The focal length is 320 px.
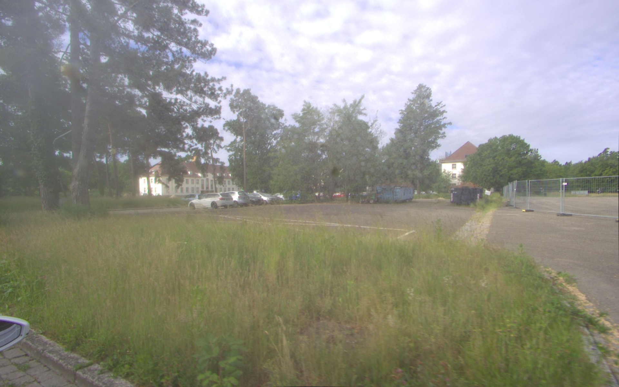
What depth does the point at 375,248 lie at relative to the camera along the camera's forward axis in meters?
4.87

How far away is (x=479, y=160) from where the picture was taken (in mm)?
68302

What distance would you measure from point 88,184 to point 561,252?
19.3m

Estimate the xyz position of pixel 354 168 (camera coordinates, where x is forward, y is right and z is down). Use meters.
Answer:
(29.18, 4.12, -2.75)

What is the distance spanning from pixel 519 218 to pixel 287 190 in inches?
985

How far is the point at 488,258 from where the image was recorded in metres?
5.72

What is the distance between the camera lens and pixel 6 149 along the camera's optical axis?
28822 millimetres

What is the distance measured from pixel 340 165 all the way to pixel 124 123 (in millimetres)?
17108

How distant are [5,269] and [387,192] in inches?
1175

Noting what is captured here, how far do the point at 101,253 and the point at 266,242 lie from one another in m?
2.55

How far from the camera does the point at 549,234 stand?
35.3 feet

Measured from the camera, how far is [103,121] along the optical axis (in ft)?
68.9

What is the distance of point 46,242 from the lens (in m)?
5.67

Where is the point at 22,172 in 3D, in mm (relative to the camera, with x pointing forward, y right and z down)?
(31013, -28165, -2552)

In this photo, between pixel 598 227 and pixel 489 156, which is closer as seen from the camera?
pixel 598 227

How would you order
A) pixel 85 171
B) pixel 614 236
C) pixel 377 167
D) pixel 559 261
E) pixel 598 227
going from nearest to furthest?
pixel 559 261 → pixel 614 236 → pixel 598 227 → pixel 85 171 → pixel 377 167

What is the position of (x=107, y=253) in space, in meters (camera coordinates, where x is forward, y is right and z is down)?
(4.64, -2.97, 0.75)

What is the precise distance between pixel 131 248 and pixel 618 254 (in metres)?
10.1

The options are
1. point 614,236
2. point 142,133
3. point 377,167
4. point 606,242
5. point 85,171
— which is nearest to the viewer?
point 606,242

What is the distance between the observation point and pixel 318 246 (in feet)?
18.5

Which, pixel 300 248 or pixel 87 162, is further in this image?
pixel 87 162

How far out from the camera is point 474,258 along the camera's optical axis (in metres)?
5.24

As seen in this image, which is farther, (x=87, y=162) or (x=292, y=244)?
(x=87, y=162)
